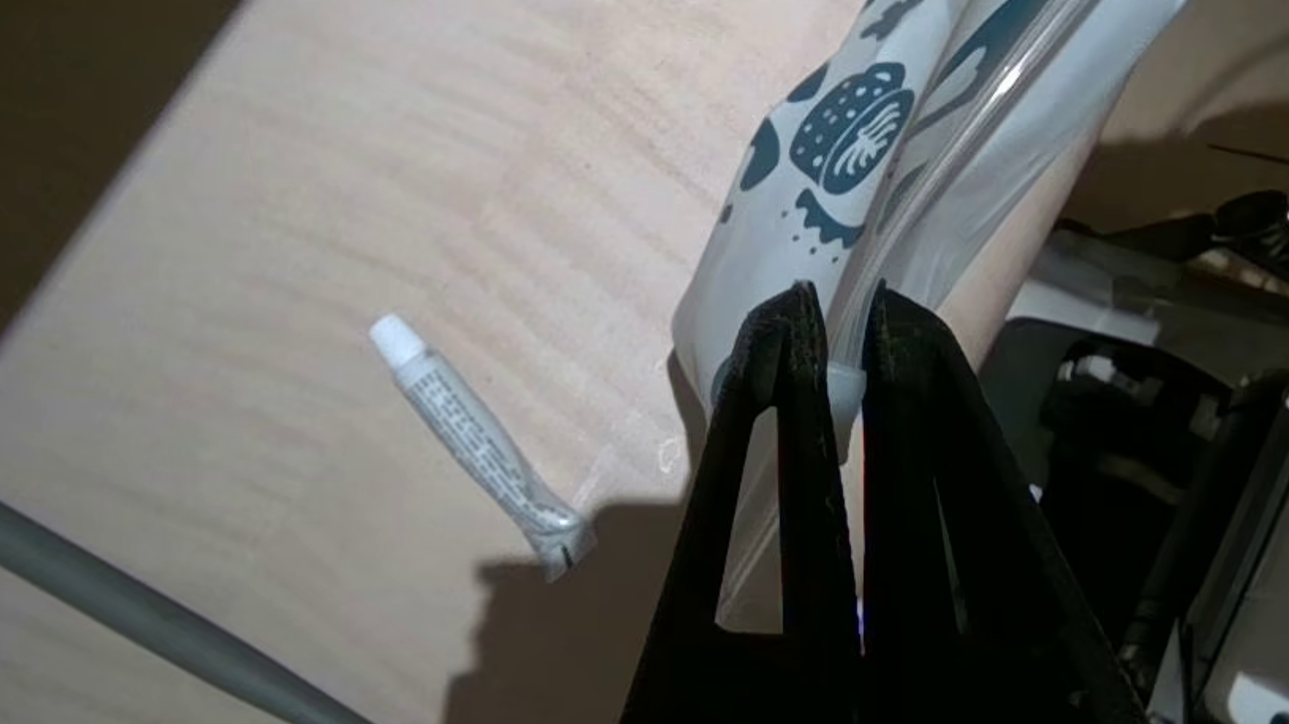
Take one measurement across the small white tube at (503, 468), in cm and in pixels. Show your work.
True span ≈ 7.3 cm
Edge pixels: (383, 318), (578, 561)
Apparent span = √((578 − 383)² + (561 − 318)²) = 312 px
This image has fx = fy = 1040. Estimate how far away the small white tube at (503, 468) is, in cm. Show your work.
Depth = focal length × true span / apparent span = 1040 × 7.3 / 312 = 24.3 cm
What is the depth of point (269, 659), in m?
0.235
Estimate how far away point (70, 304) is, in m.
0.242
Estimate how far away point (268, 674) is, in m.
0.234
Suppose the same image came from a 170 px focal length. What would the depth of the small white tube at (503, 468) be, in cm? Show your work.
Depth = focal length × true span / apparent span = 170 × 7.3 / 312 = 4.0 cm
